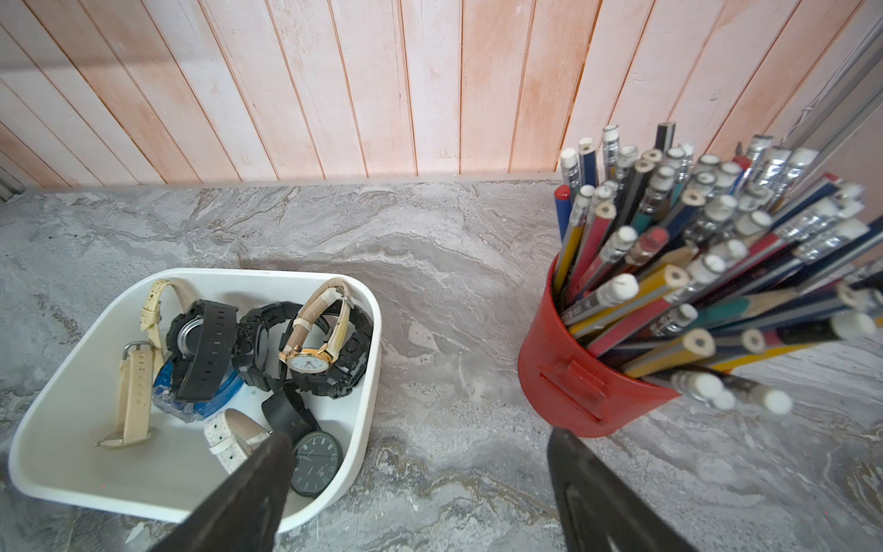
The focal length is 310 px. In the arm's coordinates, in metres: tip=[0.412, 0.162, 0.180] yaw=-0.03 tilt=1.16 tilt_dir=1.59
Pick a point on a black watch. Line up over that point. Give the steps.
Black watch: at (253, 330)
Spot straight below the gripper: (450, 505)
Gap right in the picture: about -0.159 m
Gap up in the picture: about 0.108 m
Picture right, in the arm's axes = (cos(yaw), sin(yaw)) = (cos(-0.03), sin(-0.03)) = (1.000, -0.030)
Picture up, in the arm's axes = (-sin(yaw), cos(yaw)) = (0.030, 1.000)
Move = gap right * picture right + gap up * picture up = -0.159 * (1.000, -0.030) + 0.108 * (0.030, 1.000) = (-0.156, 0.113) m
Goal = tip + move = (0.412, 0.162) + (-0.156, 0.113) = (0.256, 0.275) m
Length of the move = sqrt((-0.156)^2 + 0.113^2) = 0.193 m
Lined up already (within 0.02 m)? 0.193 >= 0.02, so no
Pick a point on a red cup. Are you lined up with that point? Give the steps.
Red cup: at (584, 397)
Spot straight below the gripper: (450, 505)
Gap right in the picture: about 0.085 m
Gap up in the picture: about 0.043 m
Picture right, in the arm's axes = (cos(yaw), sin(yaw)) = (cos(-0.03), sin(-0.03)) = (1.000, -0.030)
Picture up, in the arm's axes = (-sin(yaw), cos(yaw)) = (0.030, 1.000)
Move = gap right * picture right + gap up * picture up = 0.085 * (1.000, -0.030) + 0.043 * (0.030, 1.000) = (0.086, 0.040) m
Goal = tip + move = (0.412, 0.162) + (0.086, 0.040) = (0.498, 0.202) m
Length of the move = sqrt(0.086^2 + 0.040^2) = 0.095 m
Lined up (within 0.02 m)? 0.095 >= 0.02, so no
